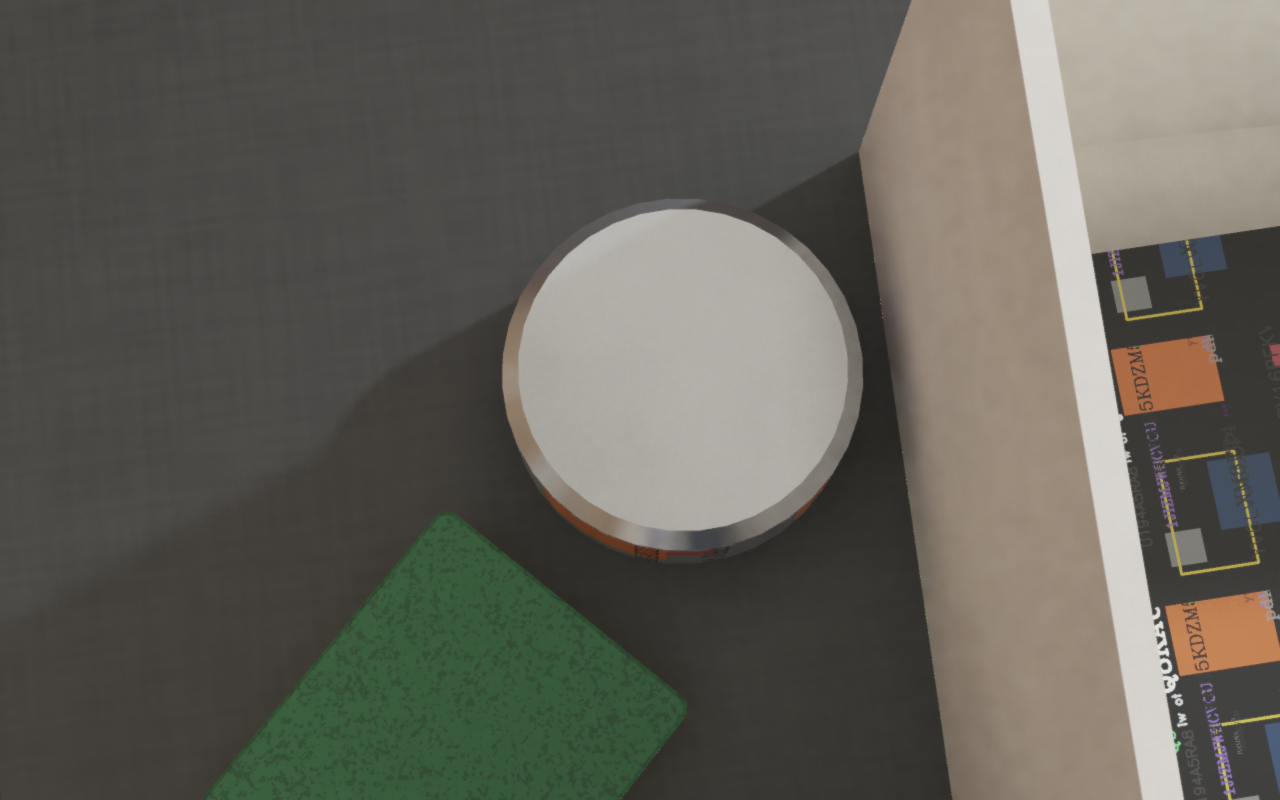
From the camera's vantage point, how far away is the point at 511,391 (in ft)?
1.387

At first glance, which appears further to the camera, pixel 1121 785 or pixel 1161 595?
pixel 1161 595

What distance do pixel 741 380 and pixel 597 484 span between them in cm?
4.1

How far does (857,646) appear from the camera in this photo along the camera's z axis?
444 mm

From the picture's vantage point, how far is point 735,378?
16.59 inches

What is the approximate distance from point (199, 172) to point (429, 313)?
71 millimetres

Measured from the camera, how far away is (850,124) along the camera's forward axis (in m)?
0.471

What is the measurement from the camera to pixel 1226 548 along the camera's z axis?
429 millimetres

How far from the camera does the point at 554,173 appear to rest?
18.44 inches

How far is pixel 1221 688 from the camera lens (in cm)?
42.3

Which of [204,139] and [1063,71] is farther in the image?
[204,139]

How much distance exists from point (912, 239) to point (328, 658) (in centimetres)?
16.3

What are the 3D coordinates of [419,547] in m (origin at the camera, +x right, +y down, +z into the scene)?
(-0.051, 0.034, 0.420)

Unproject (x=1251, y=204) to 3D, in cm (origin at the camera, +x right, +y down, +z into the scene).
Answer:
(15.7, -5.0, 46.3)

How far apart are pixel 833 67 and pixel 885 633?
0.485 feet

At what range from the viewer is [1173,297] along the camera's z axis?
1.449 ft

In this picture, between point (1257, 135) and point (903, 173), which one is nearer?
point (903, 173)

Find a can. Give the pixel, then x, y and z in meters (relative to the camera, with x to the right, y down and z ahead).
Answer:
(682, 380), at (0.010, -0.005, 0.421)
